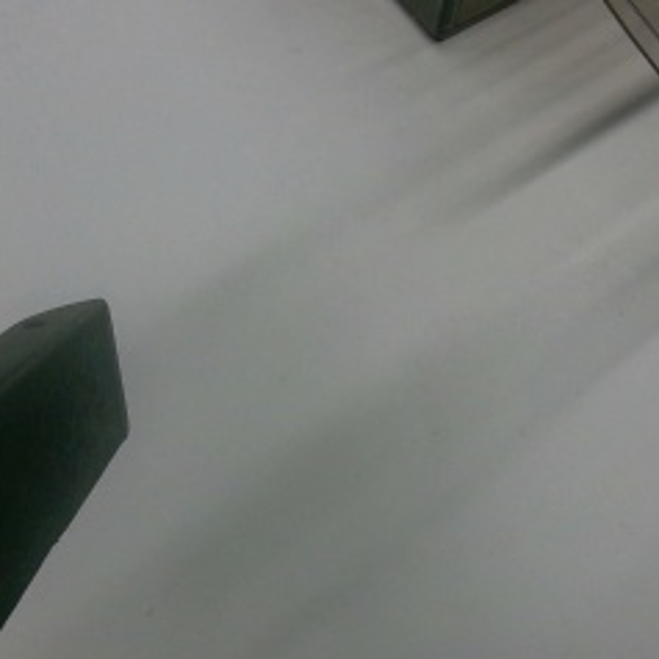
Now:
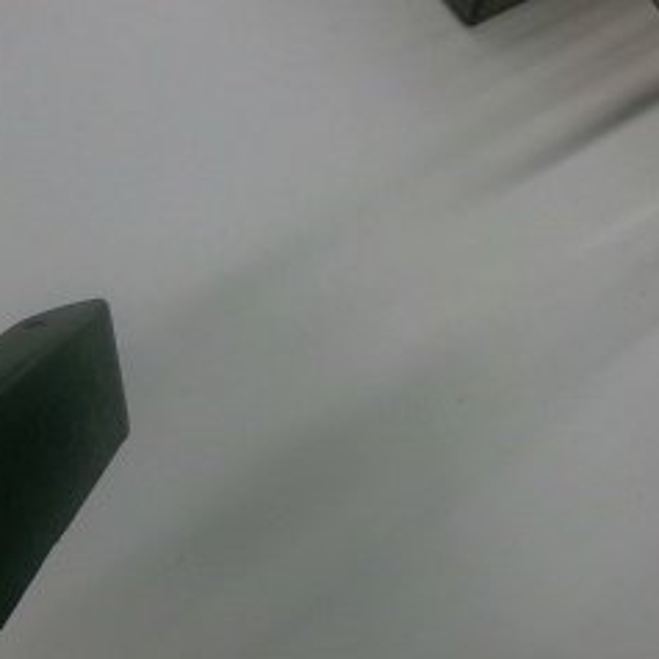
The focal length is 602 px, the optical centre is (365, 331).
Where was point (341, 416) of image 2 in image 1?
[314, 456]
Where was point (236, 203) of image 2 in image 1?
[199, 236]
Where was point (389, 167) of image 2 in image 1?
[356, 192]
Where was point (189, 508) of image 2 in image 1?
[155, 561]
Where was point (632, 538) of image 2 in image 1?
[622, 571]
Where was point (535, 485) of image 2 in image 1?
[519, 520]
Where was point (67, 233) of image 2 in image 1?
[21, 275]
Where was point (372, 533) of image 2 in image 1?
[349, 579]
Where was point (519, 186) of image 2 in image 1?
[491, 207]
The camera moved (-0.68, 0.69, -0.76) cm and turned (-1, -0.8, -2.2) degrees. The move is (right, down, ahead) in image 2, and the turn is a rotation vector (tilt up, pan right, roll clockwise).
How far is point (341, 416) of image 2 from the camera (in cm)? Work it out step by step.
Match in image 1: (314, 456)
Lens distortion: small
Corrected for the turn = (314, 456) rotated by (1, 0.8, 2.2) degrees = (318, 443)
Shift in y = 443 - 416 = 27 px
Pixels from centre = 443 - 331 = 112 px
Depth = (focal length * move down - pixels from centre * move ahead) / shift = (602 * 0.69 - 112 * (-0.76)) / 27 = (415.38 - (-85.12)) / 27 = 500.5 / 27 = 18.5 cm
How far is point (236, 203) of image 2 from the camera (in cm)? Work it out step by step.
Match in image 1: (199, 236)
Lens distortion: small
Corrected for the turn = (199, 236) rotated by (1, 0.8, 2.2) degrees = (211, 219)
Shift in x = 211 - 236 = -25 px
Pixels from centre = 211 - 365 = -154 px
Depth = (focal length * move right - pixels from centre * move ahead) / shift = (602 * (-0.68) - (-154) * (-0.76)) / (-25) = (-409.36 - 117.04) / (-25) = -526.4 / (-25) = 21.1 cm
